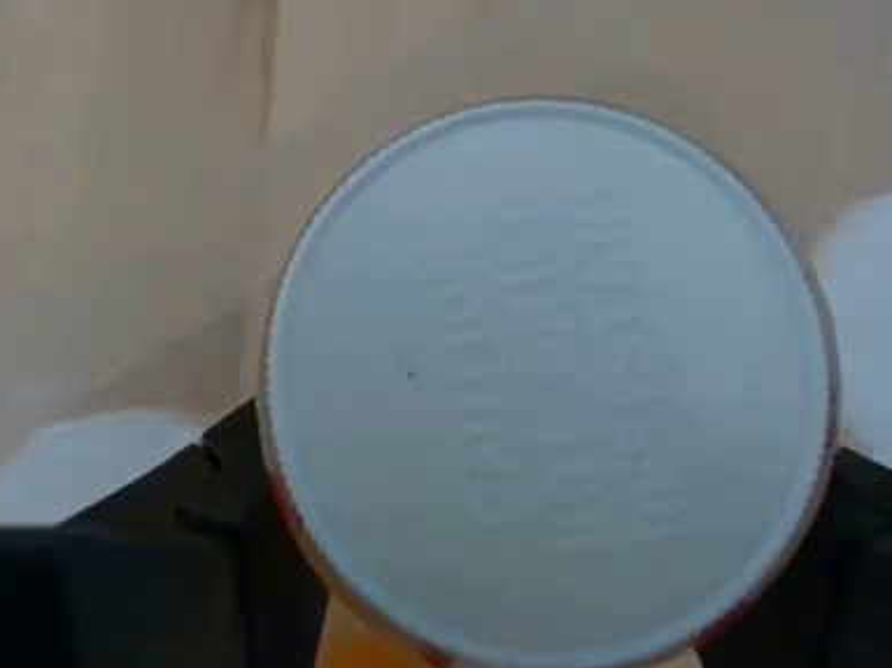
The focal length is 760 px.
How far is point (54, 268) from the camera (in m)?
0.181
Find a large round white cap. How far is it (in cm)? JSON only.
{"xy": [548, 380], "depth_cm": 6.0}
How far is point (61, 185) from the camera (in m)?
0.183
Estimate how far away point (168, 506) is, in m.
0.062
